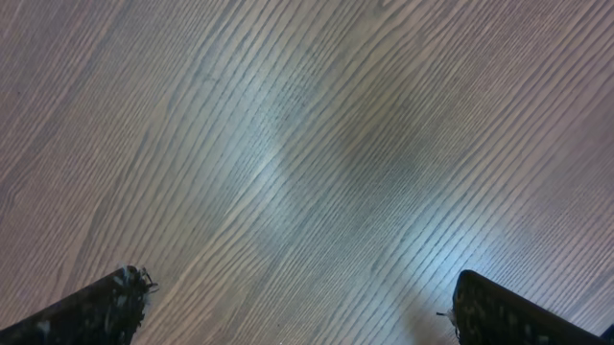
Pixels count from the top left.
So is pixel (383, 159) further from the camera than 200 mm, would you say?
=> Yes.
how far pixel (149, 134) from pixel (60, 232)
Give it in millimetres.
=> About 158 mm.
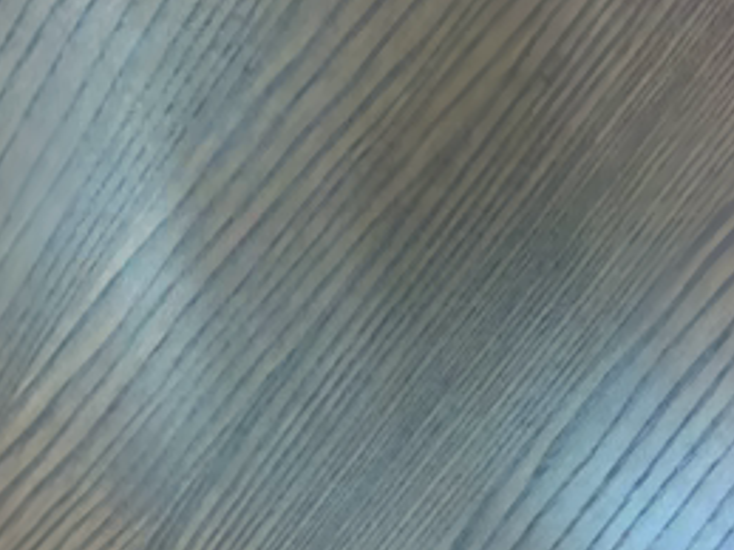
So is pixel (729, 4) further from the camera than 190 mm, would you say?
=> Yes.
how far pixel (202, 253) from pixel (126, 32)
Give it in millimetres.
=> About 82 mm.
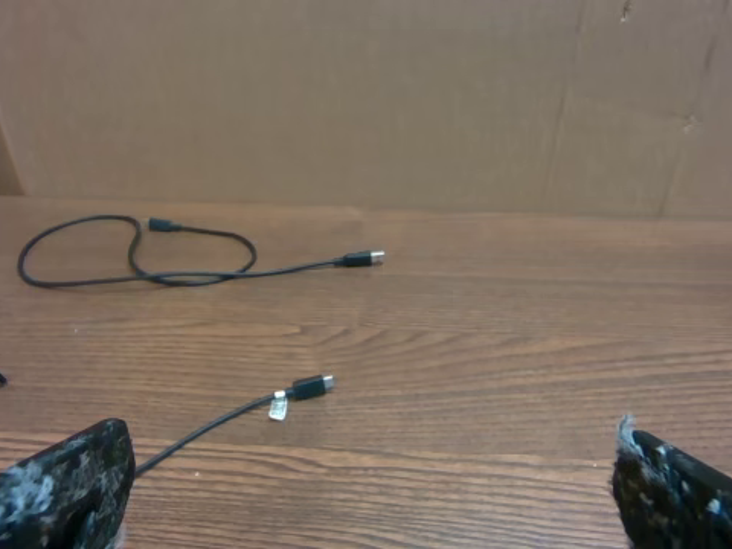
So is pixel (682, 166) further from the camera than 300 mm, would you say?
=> Yes.
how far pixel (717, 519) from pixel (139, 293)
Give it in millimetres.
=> About 460 mm.
